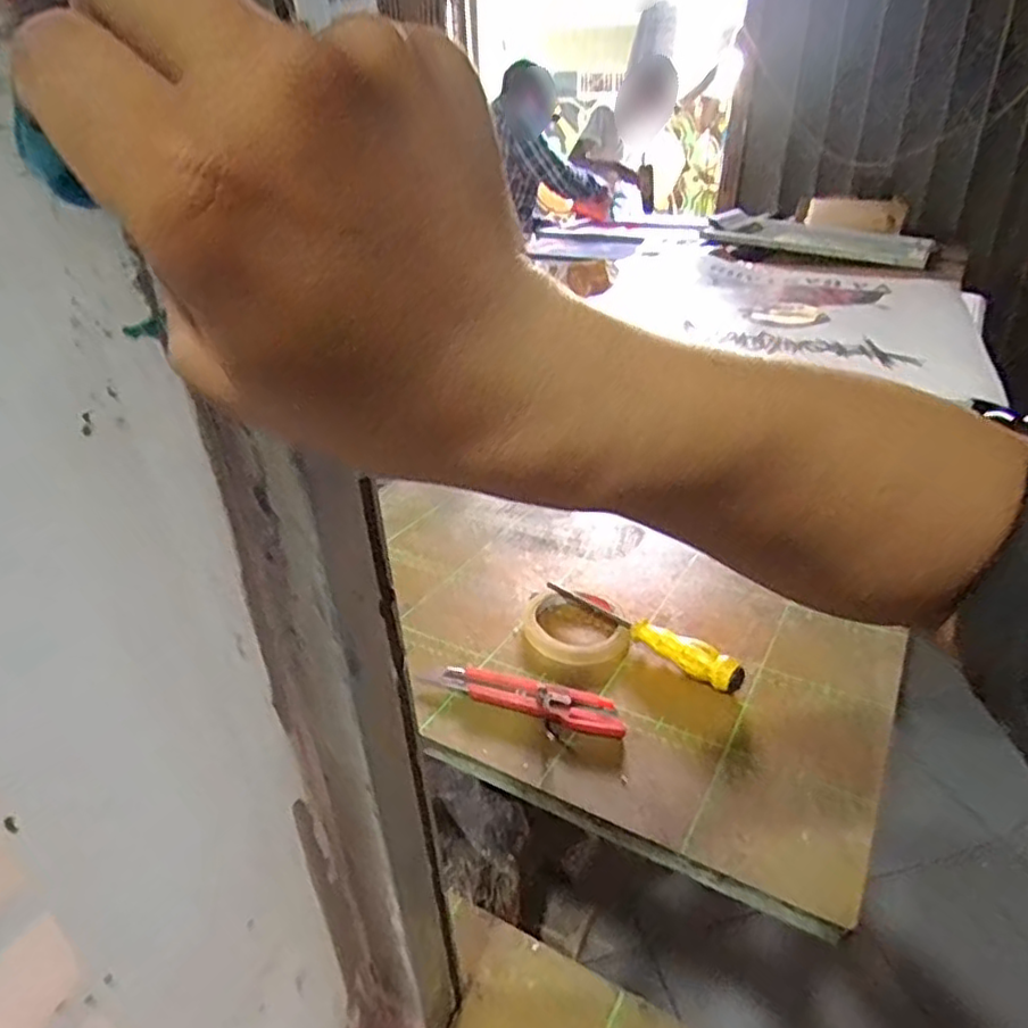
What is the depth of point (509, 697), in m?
0.546
